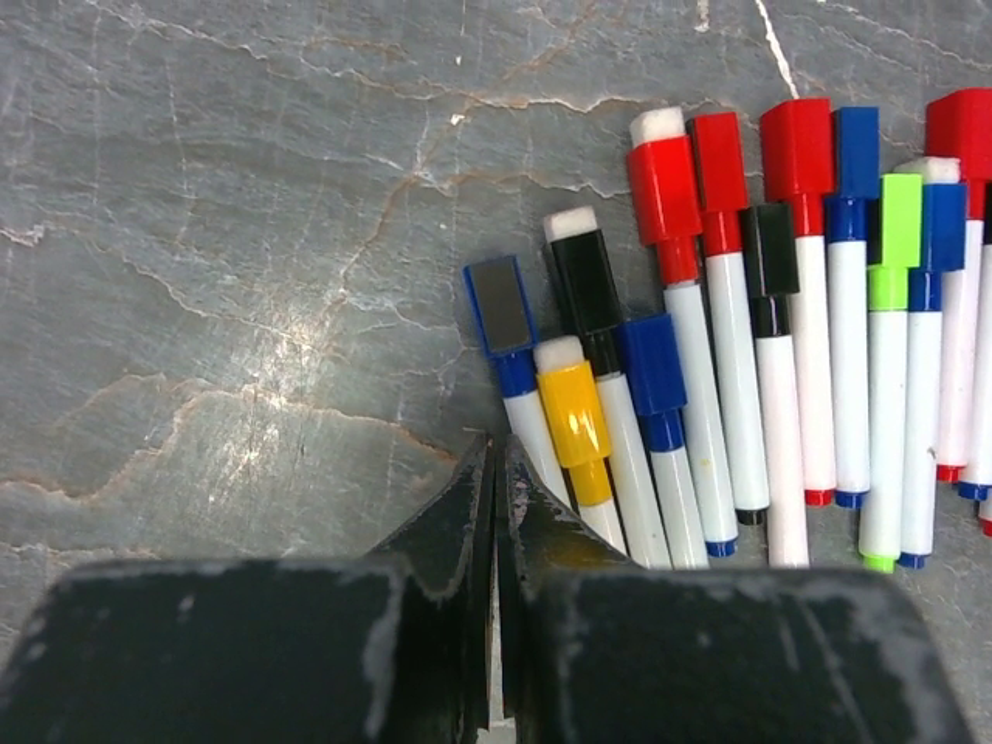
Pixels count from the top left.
the blue pen cap @ [504, 321] major axis length: 1.3 inches
the red pen cap @ [797, 127] major axis length: 1.3 inches
object width the blue pen cap @ [504, 321]: 0.5 inches
the red pen cap @ [797, 127] observed depth: 5.9 inches
